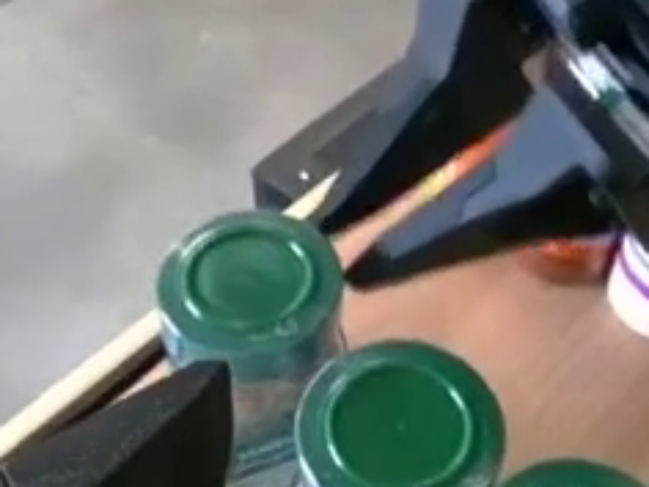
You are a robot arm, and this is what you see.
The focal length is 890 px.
**Has point (94, 348) got more than 0.8 m of space between it and the camera? Answer yes or no.**
yes

**I'd like the distance from the camera to point (375, 34). In meters, please.**
1.90 m

**Can you tell if point (20, 474) is closer to the camera than point (353, 185)? Answer yes or no.**
yes

**How far does point (262, 48) sit from point (540, 455)? In meters, please.**
1.65 m

**What's the depth to point (540, 455)? In meters, please.**
0.30 m

**Along the viewing direction, how far away is point (188, 75)? In meters, please.**
1.81 m

**If I drew a straight line from point (353, 185) to point (188, 75), how long would it be? In meters, please.**
1.63 m

